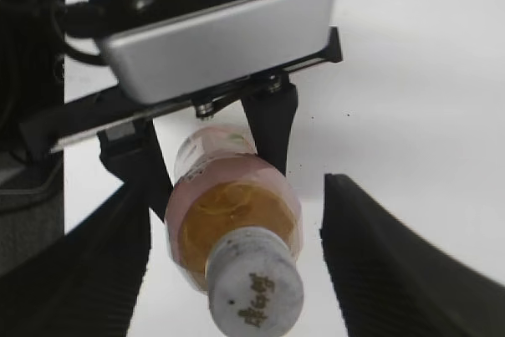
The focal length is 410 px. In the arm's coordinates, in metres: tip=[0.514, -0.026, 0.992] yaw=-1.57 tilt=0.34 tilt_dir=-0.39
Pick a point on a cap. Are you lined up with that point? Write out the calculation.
Cap: at (253, 287)
Spot straight below the gripper: (221, 168)
Error right in the picture ≈ 0.003 m
Error up in the picture ≈ -0.022 m
Picture right, in the arm's axes = (cos(yaw), sin(yaw)) = (cos(-1.57), sin(-1.57)) = (0.001, -1.000)
Picture up, in the arm's axes = (-sin(yaw), cos(yaw)) = (1.000, 0.001)
Move = error right × picture right + error up × picture up = 0.003 × (0.001, -1.000) + (-0.022) × (1.000, 0.001) = (-0.022, -0.003) m
Goal = tip + move = (0.514, -0.026) + (-0.022, -0.003) = (0.492, -0.029) m
Length of the move = √((-0.022)² + (-0.003)²) = 0.022 m
Lined up (within 0.02 m)? 0.022 ≥ 0.02, so no
